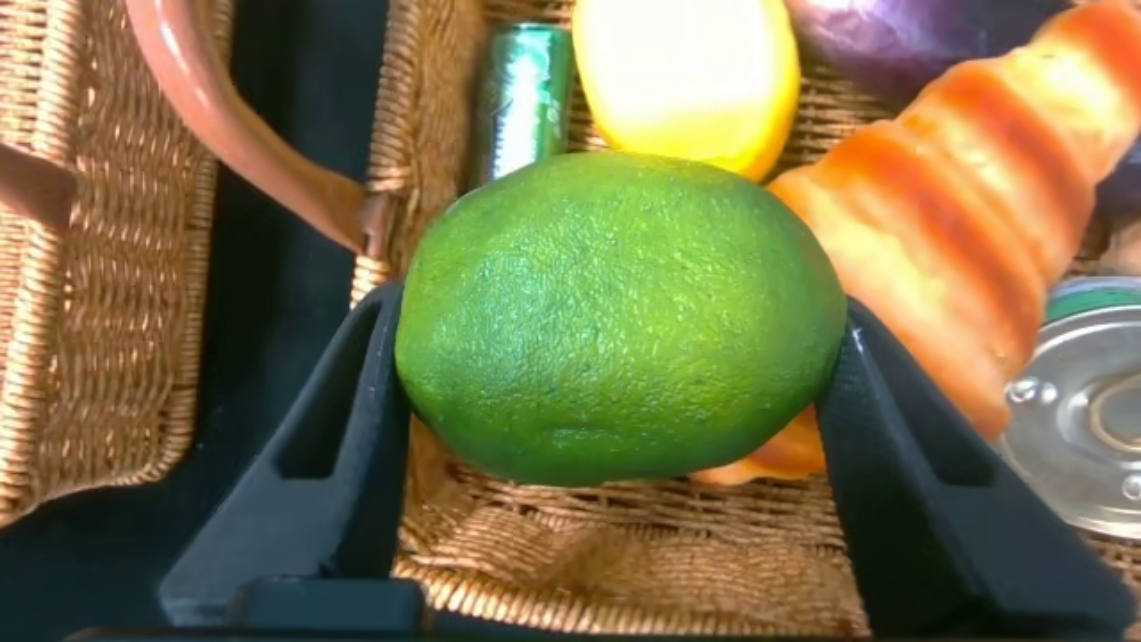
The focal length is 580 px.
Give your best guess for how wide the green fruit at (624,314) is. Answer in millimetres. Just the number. 76
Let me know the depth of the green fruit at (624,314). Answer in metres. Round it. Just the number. 0.09
